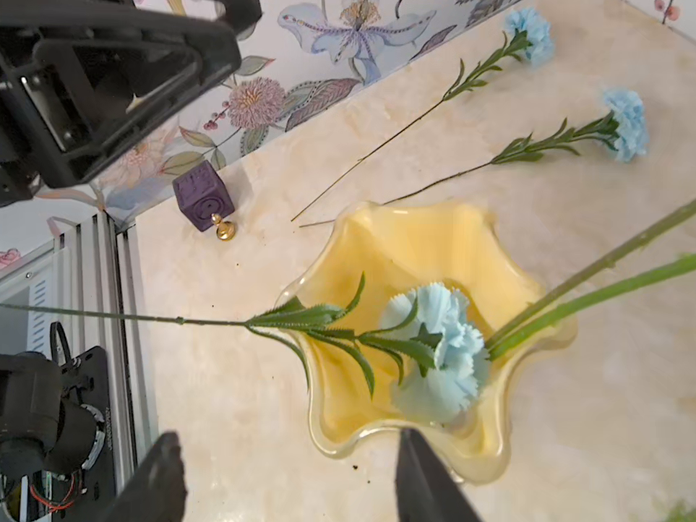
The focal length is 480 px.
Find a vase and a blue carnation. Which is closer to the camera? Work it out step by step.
Vase: pixel (411, 247), depth ~ 30.2 cm
Blue carnation: pixel (628, 108), depth ~ 46.3 cm
Depths: 30.2 < 46.3
Closer: vase
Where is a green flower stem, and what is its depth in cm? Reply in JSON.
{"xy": [560, 313], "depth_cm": 22.2}
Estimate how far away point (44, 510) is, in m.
0.515
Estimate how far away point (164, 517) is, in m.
0.081
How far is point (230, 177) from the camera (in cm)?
69.6
